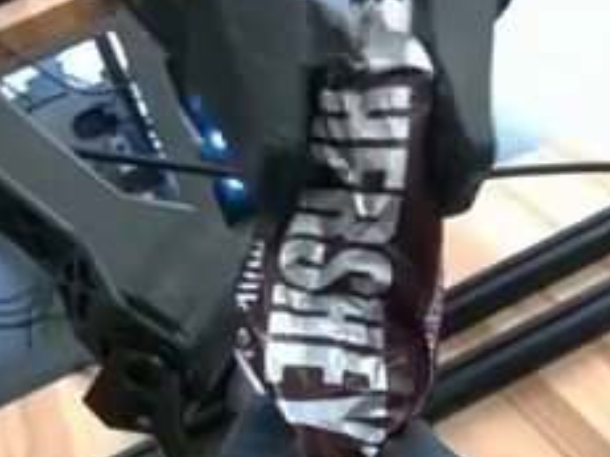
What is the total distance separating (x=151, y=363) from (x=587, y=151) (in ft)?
1.322

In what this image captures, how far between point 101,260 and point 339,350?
28.4 cm

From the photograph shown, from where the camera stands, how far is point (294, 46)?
10.0 cm

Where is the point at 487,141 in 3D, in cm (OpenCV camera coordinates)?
(2.0, -1.0, 9.9)

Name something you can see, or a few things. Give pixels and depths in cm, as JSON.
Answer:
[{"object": "dark brown wrapped candy", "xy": [344, 239], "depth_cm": 9.8}]

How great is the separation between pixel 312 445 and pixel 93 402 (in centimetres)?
32.4

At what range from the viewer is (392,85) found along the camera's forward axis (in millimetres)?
100

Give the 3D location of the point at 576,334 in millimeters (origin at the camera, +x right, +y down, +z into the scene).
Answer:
(155, 61, 491)

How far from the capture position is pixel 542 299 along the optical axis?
0.530 m

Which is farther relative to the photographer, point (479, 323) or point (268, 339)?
point (479, 323)

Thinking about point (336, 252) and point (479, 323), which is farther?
point (479, 323)

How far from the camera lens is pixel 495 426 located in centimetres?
46.4

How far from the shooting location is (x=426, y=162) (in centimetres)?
10.1

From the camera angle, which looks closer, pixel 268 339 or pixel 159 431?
pixel 268 339

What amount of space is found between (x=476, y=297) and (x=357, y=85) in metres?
0.444

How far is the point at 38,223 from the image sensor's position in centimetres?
37.0

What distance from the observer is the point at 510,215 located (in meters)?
0.609

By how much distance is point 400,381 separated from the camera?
97 mm
